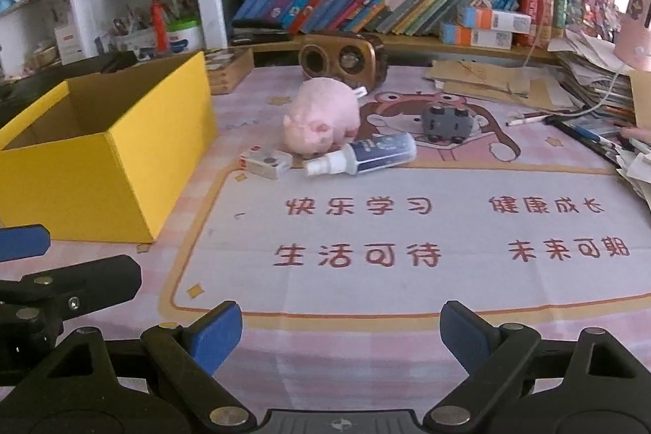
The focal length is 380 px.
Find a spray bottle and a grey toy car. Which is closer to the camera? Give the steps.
Spray bottle: at (361, 157), depth ≈ 36.7 cm
Grey toy car: at (447, 122), depth ≈ 42.1 cm
Compare the depths: 36.7 < 42.1
Closer: spray bottle
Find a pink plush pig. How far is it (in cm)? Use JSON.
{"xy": [323, 121], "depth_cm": 38.0}
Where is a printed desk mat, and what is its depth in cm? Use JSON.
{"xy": [419, 235], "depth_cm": 31.6}
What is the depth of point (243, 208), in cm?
35.3
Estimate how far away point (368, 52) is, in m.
0.50
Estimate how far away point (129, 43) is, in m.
0.79
